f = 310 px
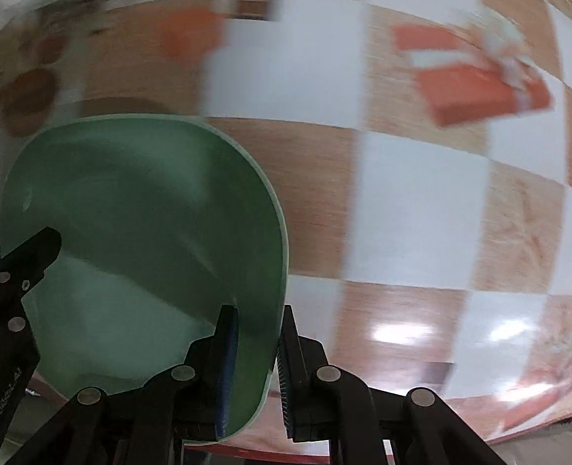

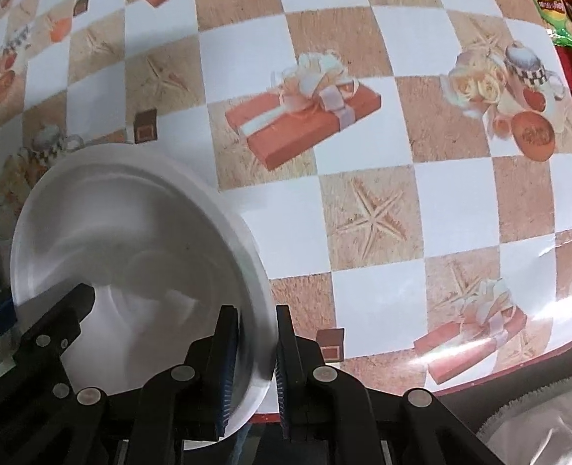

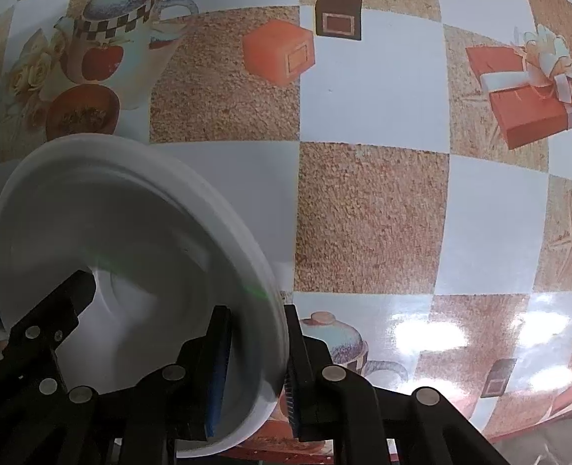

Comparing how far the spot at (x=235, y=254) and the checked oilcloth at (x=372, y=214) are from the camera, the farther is the checked oilcloth at (x=372, y=214).
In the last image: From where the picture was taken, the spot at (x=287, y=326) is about 10.2 centimetres away.
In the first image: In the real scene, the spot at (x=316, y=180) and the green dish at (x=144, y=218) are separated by 8.3 centimetres, point to point.
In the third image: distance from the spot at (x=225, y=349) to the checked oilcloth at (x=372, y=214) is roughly 9.1 centimetres
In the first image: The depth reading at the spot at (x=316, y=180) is 14.6 centimetres.
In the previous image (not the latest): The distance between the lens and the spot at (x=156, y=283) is 13.8 centimetres.
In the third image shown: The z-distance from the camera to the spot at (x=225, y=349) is 9.6 centimetres.
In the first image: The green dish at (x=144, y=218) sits 13.1 centimetres from the camera.
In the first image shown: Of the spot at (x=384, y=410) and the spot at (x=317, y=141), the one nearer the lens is the spot at (x=384, y=410).
